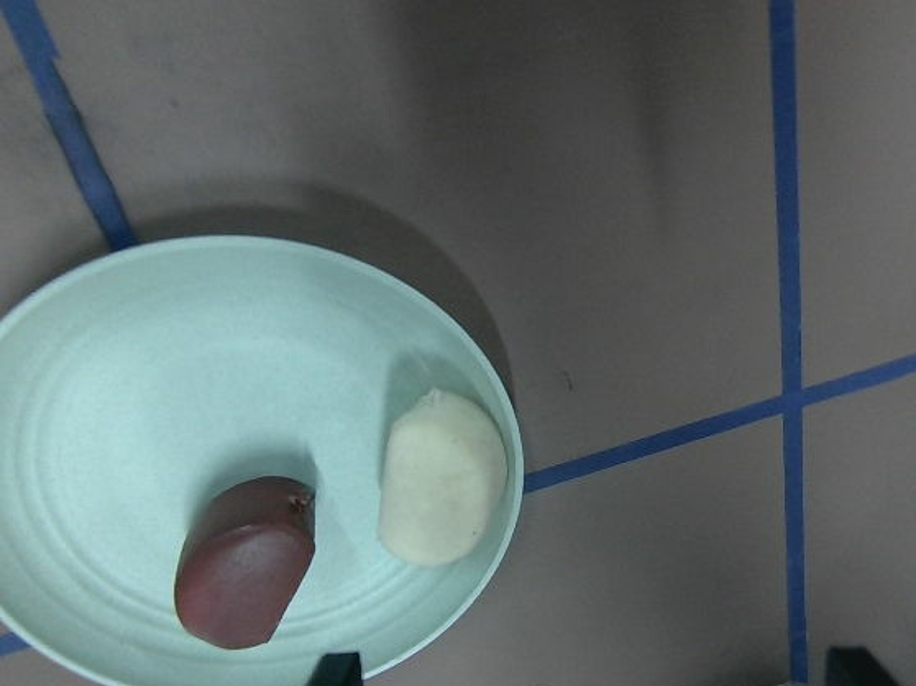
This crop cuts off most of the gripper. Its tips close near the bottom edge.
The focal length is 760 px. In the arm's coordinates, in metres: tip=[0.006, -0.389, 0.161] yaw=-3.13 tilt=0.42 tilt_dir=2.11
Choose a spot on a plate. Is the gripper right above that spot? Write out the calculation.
Plate: pixel (176, 370)
Going straight down, the gripper lands at: (479, 390)
Offset right in the image ≈ -0.106 m
Offset up in the image ≈ 0.013 m
Image right, in the arm's axes = (cos(yaw), sin(yaw)) = (cos(-3.13), sin(-3.13)) = (-1.000, -0.012)
Image up, in the arm's axes = (-sin(yaw), cos(yaw)) = (0.012, -1.000)
Move = offset right × image right + offset up × image up = -0.106 × (-1.000, -0.012) + 0.013 × (0.012, -1.000) = (0.106, -0.012) m
Goal = tip + move = (0.006, -0.389) + (0.106, -0.012) = (0.112, -0.401) m
Distance to move = √(0.106² + (-0.012)²) = 0.107 m
Lined up (within 0.02 m)? 0.107 ≥ 0.02, so no
